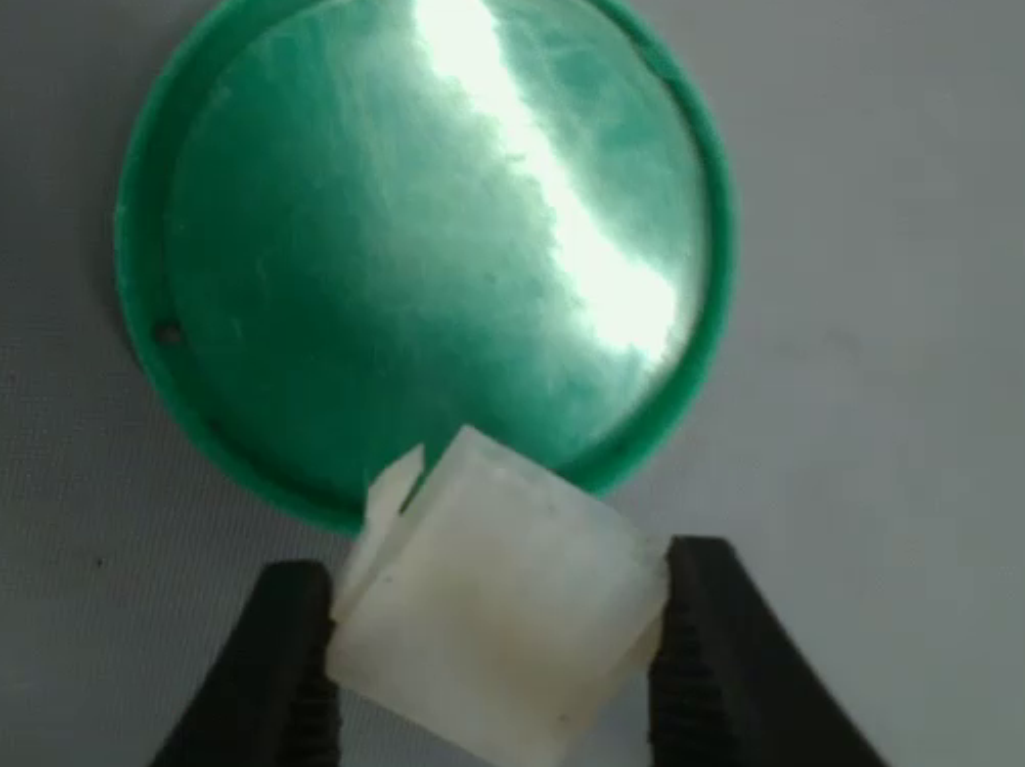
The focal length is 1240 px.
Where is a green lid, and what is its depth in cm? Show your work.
Location: (422, 207)
Opposite edges: (118, 270), (723, 172)
Apparent size = sqrt((723 - 118)**2 + (270 - 172)**2) = 613 px
Actual size ~ 8.8 cm
Depth = focal length * actual size / apparent size = 1240 * 8.8 / 613 = 17.8 cm
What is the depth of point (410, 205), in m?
0.179
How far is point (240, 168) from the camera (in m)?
0.177
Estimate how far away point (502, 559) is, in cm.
12.5
